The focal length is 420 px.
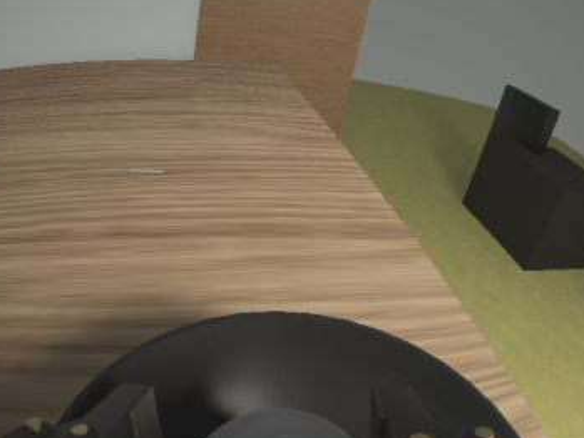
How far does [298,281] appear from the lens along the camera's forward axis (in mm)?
277

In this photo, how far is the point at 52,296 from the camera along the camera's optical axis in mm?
230

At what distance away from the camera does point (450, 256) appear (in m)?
1.70

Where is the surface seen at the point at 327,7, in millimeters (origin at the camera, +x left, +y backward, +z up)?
(-99, -1224, 687)

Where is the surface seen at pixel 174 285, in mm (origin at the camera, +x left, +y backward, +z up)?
(76, -257, -41)

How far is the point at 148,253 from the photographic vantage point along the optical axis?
28.0 cm

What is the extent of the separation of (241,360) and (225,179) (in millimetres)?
242

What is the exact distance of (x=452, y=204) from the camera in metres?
2.15

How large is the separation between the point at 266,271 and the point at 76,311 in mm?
129

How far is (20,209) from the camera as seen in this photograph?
30.5 cm

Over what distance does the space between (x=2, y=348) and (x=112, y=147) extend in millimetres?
278

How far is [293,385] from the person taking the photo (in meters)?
0.18

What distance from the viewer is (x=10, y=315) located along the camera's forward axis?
0.21m

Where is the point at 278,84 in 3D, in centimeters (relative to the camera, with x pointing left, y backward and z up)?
(2.7, -74.7, 25.1)

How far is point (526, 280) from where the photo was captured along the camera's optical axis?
1.64 metres

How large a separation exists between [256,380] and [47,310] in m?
0.14
